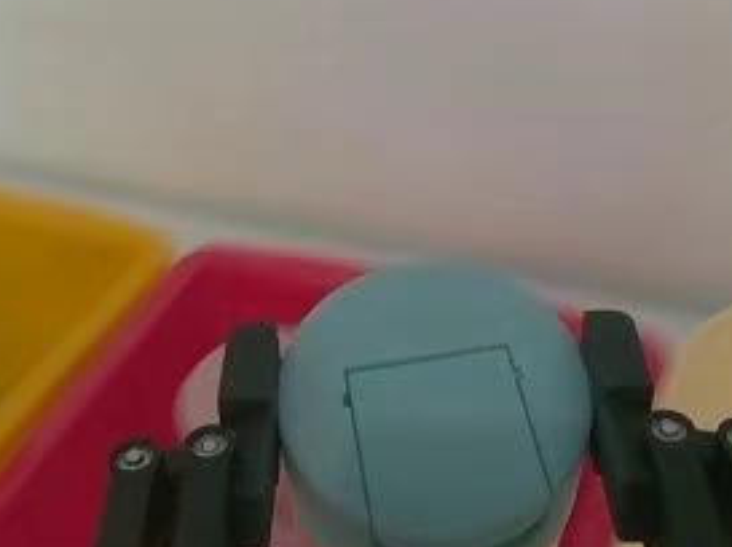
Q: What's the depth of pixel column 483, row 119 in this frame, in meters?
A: 0.407
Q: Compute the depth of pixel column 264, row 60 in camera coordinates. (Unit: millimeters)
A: 436
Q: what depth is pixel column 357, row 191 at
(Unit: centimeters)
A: 46.7
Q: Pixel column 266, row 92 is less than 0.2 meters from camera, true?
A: No
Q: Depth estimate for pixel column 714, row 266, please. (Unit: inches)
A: 16.3
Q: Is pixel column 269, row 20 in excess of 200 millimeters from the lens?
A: Yes
